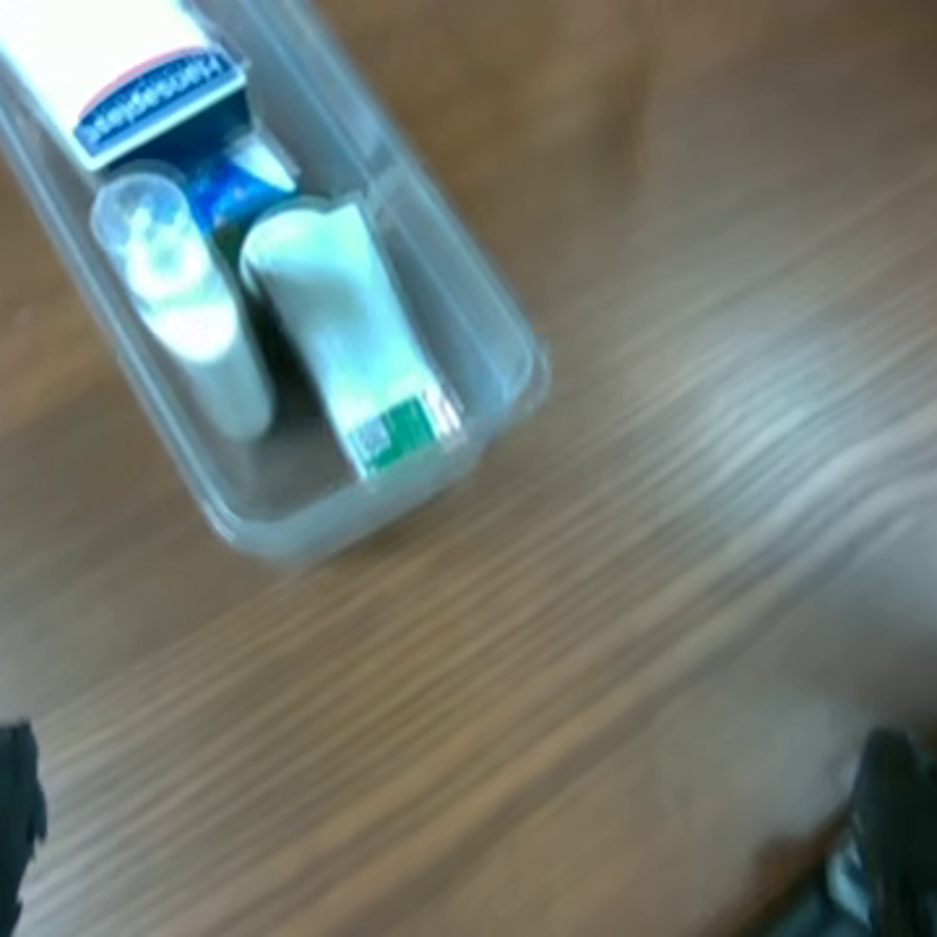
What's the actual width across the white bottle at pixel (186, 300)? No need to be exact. Edge to edge, the white bottle at pixel (186, 300) spans 3 cm.
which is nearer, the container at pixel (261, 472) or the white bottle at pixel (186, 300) Of the container at pixel (261, 472) and the white bottle at pixel (186, 300), the lower depth value goes to the white bottle.
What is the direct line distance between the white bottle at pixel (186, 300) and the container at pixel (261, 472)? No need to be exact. A straight line from the white bottle at pixel (186, 300) to the container at pixel (261, 472) would be 11 cm long.
